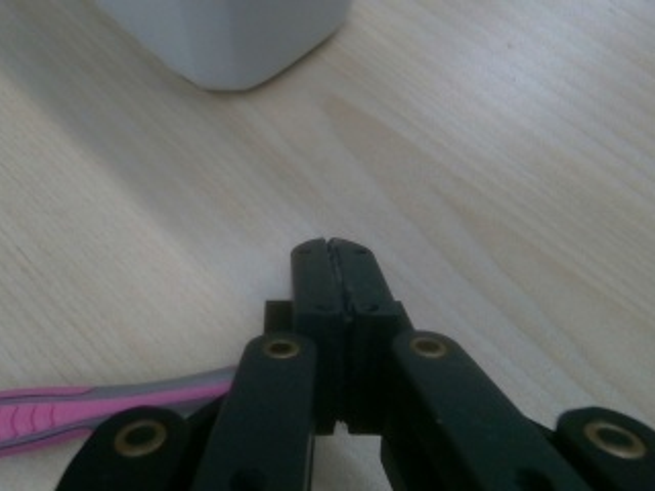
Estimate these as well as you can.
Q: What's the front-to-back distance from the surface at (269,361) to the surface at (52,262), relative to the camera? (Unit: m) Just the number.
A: 0.047
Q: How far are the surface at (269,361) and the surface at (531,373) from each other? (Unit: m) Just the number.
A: 0.084
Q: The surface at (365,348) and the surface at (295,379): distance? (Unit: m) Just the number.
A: 0.018
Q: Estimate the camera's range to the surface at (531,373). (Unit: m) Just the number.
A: 0.121
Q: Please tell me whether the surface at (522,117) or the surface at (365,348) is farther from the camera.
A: surface at (522,117)
